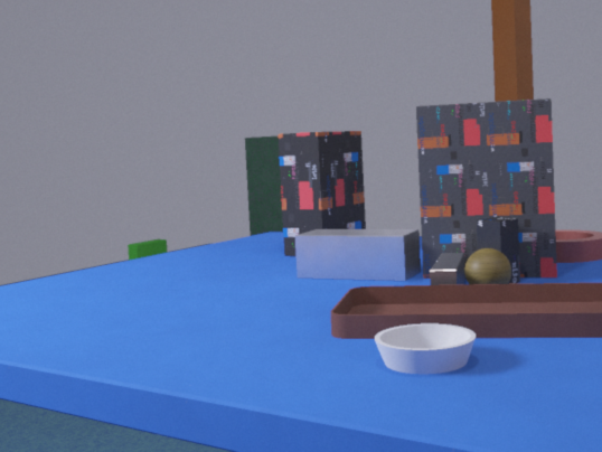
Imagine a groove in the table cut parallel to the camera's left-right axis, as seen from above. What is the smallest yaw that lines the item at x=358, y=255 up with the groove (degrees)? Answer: around 27 deg
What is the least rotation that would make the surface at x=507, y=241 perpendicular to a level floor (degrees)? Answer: around 0 deg
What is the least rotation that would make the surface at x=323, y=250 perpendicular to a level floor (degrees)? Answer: around 0 deg
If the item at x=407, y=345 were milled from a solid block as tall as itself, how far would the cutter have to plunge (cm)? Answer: around 1.5cm
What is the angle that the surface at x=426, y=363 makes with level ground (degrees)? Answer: around 69 deg
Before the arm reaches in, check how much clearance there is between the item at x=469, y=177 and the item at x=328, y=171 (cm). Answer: around 16.4cm
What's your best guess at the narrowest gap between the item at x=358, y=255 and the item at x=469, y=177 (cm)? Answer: around 0.8cm
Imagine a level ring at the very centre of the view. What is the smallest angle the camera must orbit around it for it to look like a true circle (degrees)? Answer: around 84 deg
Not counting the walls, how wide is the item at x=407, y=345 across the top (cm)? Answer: around 6.0cm
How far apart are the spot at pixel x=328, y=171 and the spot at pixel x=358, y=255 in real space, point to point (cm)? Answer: around 20.6cm
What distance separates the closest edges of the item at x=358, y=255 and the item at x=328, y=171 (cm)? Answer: around 9.0cm
